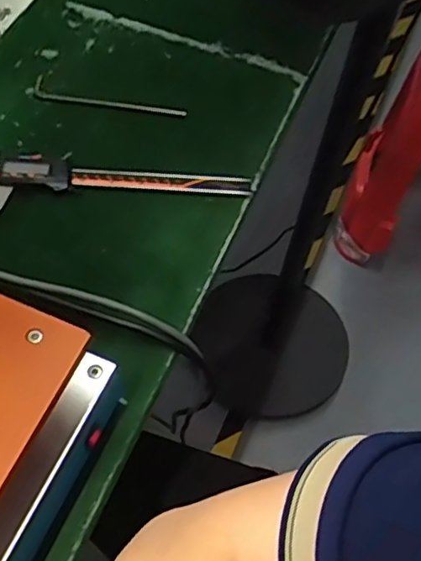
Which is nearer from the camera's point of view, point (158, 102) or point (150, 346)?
point (150, 346)

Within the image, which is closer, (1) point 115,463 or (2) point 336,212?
(1) point 115,463

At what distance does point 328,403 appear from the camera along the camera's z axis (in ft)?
4.376

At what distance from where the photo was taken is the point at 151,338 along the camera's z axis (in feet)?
1.479

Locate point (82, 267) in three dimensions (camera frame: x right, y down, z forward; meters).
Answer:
(-0.103, -0.009, 0.489)

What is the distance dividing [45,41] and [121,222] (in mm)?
237

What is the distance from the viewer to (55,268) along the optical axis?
0.485 meters

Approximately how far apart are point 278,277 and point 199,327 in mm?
205

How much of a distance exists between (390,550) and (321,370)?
3.832 ft

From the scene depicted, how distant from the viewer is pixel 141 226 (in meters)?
0.517

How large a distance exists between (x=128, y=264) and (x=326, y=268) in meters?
0.939

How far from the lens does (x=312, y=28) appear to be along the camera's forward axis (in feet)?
2.119

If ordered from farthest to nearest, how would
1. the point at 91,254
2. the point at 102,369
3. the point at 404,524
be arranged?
the point at 91,254, the point at 102,369, the point at 404,524

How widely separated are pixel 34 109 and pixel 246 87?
0.203 meters

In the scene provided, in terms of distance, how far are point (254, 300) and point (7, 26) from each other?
0.804 m

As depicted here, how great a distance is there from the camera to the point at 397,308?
4.571 ft

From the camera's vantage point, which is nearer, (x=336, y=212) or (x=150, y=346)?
(x=150, y=346)

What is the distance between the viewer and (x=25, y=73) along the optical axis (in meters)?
0.612

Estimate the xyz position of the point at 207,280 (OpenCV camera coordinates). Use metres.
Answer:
(-0.003, 0.002, 0.494)

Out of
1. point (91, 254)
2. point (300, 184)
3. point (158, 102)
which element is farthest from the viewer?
point (300, 184)

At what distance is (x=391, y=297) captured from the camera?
1.388 meters

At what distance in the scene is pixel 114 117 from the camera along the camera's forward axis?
23.24 inches

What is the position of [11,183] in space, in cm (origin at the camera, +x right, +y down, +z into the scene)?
(-16.7, -7.8, 51.9)
